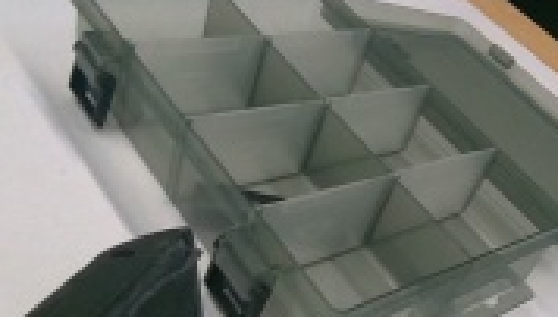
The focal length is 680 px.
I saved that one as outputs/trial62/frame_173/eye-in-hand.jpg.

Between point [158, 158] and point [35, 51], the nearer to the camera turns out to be point [158, 158].
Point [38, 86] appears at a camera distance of 12.6 in.
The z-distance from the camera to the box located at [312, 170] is 12.2 in.
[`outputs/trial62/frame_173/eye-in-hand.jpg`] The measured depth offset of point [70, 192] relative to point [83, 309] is 7.9 in.
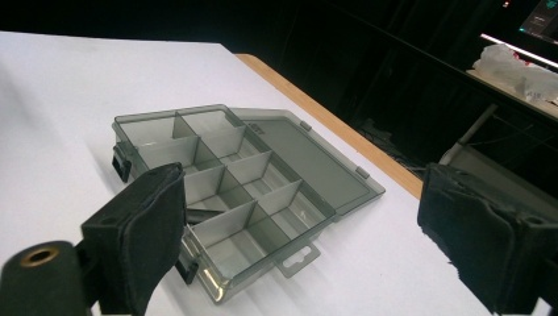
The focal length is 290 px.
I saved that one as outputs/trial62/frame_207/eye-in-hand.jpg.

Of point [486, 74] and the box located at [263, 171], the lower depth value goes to the box located at [263, 171].
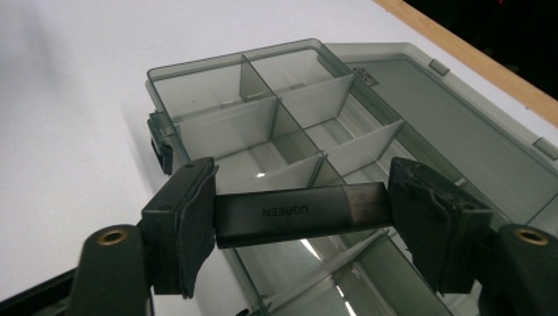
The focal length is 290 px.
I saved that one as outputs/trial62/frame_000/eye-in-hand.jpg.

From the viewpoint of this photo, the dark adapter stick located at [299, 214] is 3.3 in away.
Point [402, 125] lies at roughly 7.0 in from the camera.
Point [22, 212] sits 5.9 in from the camera.
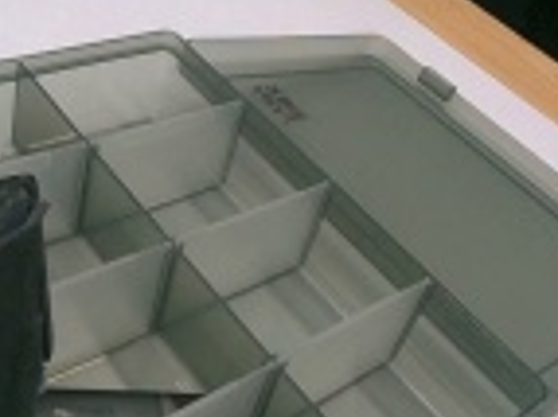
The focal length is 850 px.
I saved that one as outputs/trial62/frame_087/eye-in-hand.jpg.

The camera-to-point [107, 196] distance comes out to 10.6 in.
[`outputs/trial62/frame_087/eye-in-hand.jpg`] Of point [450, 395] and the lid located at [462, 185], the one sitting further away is the lid located at [462, 185].
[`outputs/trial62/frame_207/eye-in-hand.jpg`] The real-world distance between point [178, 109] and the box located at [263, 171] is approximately 4.6 in.
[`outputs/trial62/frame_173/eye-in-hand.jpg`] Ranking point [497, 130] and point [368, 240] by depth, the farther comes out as point [497, 130].
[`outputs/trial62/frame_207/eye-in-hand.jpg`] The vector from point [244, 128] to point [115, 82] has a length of 8.1 in.
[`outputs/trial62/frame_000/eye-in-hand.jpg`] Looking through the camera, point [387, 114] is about 7.3 in away.
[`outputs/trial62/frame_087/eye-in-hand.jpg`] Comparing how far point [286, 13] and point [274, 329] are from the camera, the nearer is point [274, 329].
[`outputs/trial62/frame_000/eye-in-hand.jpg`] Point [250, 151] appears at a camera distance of 7.8 in.
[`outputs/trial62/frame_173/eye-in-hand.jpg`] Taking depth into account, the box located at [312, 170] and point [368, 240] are 1.7 in apart.
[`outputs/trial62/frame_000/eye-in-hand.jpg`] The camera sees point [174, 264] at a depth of 2.4 in.
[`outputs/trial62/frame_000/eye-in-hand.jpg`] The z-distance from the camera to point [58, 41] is 9.4 in.
